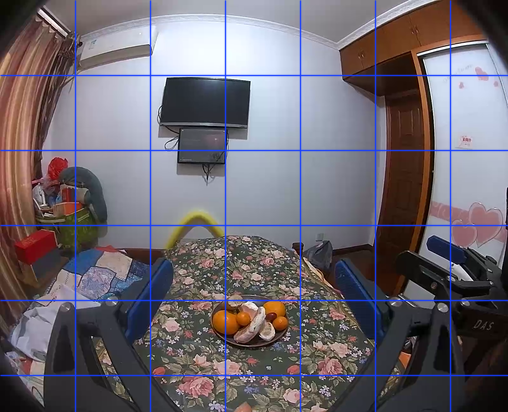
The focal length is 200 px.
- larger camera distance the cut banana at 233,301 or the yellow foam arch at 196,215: The yellow foam arch.
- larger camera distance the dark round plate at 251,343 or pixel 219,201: Pixel 219,201.
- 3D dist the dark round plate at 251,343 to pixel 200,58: 6.5 feet.
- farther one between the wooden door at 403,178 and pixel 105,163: The wooden door at 403,178.
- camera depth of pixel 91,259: 2.5 feet.
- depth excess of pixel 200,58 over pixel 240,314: 3.2 feet.
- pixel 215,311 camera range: 1.5 feet.
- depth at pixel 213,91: 4.6 feet.
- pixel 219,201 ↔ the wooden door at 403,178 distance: 6.6 feet.
